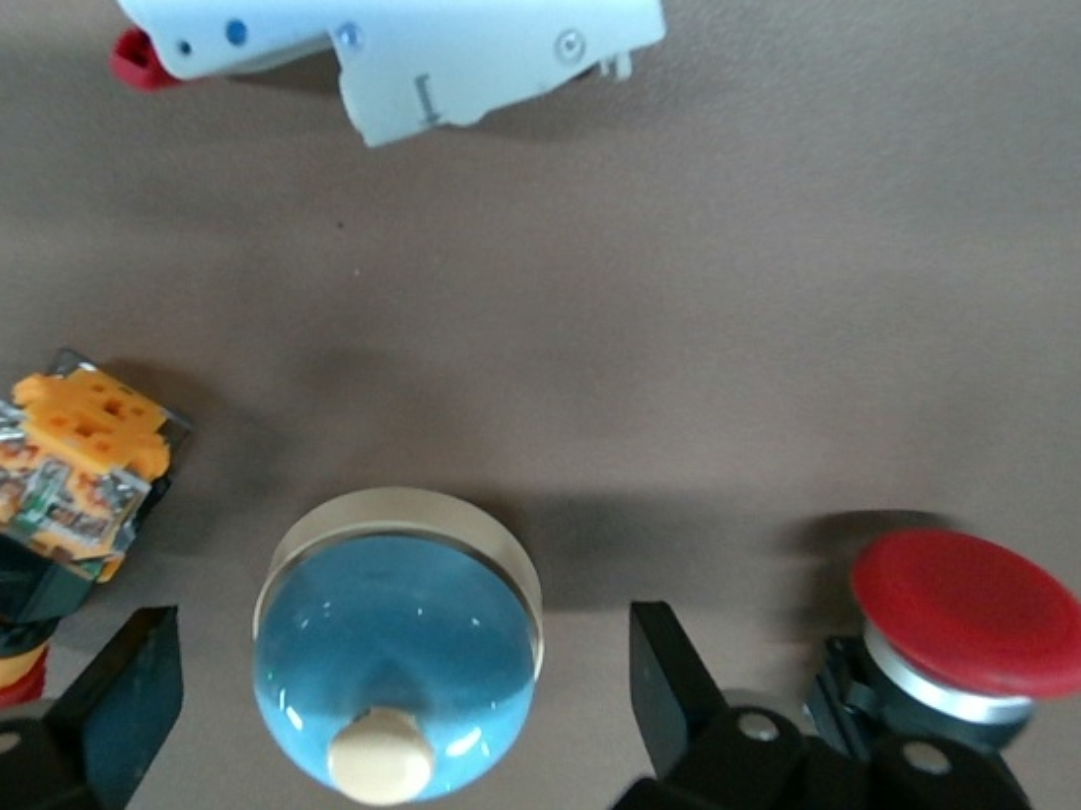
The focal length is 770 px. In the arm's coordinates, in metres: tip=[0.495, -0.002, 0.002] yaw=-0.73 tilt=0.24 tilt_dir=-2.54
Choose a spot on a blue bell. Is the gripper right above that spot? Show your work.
Blue bell: at (395, 653)
Spot straight below the gripper: (403, 617)
Offset right in the picture ≈ 0.001 m
Offset up in the picture ≈ 0.011 m (as if seen from straight overhead; perspective puts the point's pixel below the landing spot)
Picture right, in the arm's axes = (cos(yaw), sin(yaw)) = (cos(-0.73), sin(-0.73)) = (0.745, -0.667)
Picture up, in the arm's axes = (-sin(yaw), cos(yaw)) = (0.667, 0.745)
Move = offset right × picture right + offset up × picture up = 0.001 × (0.745, -0.667) + 0.011 × (0.667, 0.745) = (0.008, 0.008) m
Goal = tip + move = (0.495, -0.002) + (0.008, 0.008) = (0.503, 0.006) m
Distance to move = √(0.008² + 0.008²) = 0.011 m
Lined up (within 0.02 m)? 0.011 < 0.02, so yes
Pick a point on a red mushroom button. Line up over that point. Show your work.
Red mushroom button: at (961, 623)
Spot straight below the gripper: (403, 617)
Offset right in the picture ≈ 0.102 m
Offset up in the picture ≈ 0.019 m
Picture right, in the arm's axes = (cos(yaw), sin(yaw)) = (cos(-0.73), sin(-0.73)) = (0.745, -0.667)
Picture up, in the arm's axes = (-sin(yaw), cos(yaw)) = (0.667, 0.745)
Move = offset right × picture right + offset up × picture up = 0.102 × (0.745, -0.667) + 0.019 × (0.667, 0.745) = (0.089, -0.054) m
Goal = tip + move = (0.495, -0.002) + (0.089, -0.054) = (0.584, -0.056) m
Distance to move = √(0.089² + (-0.054)²) = 0.104 m
Lined up before moving (within 0.02 m)? 0.104 ≥ 0.02, so no
